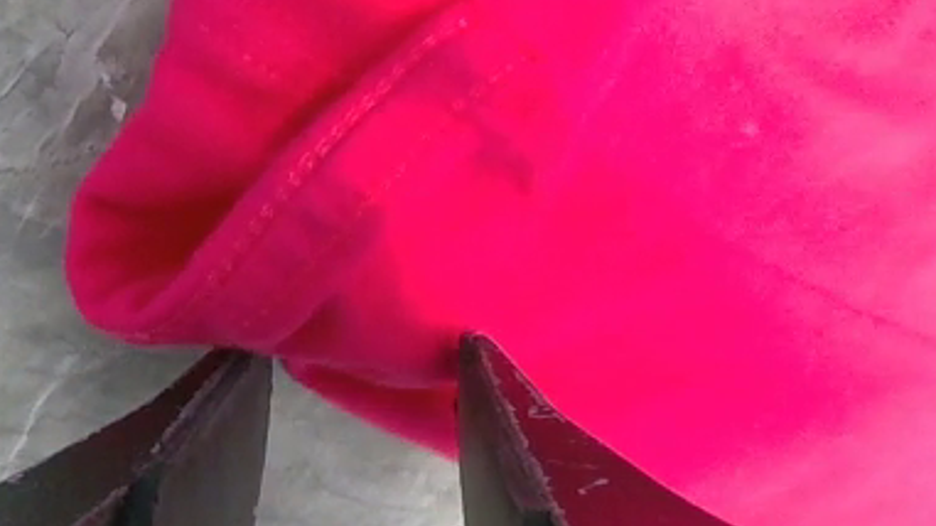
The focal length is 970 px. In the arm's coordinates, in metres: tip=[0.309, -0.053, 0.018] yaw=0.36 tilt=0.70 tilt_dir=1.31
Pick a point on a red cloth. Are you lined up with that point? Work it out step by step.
Red cloth: at (681, 82)
Going straight down, the gripper lands at: (355, 348)
Gap right in the image ≈ 0.058 m
Gap up in the image ≈ 0.038 m
Image right, in the arm's axes = (cos(yaw), sin(yaw)) = (cos(0.36), sin(0.36)) = (0.936, 0.352)
Image up, in the arm's axes = (-sin(yaw), cos(yaw)) = (-0.352, 0.936)
Move = gap right * image right + gap up * image up = 0.058 * (0.936, 0.352) + 0.038 * (-0.352, 0.936) = (0.041, 0.056) m
Target = tip + move = (0.309, -0.053) + (0.041, 0.056) = (0.350, 0.003) m
Length of the move = sqrt(0.041^2 + 0.056^2) = 0.069 m
Lined up (within 0.02 m)? 0.069 >= 0.02, so no
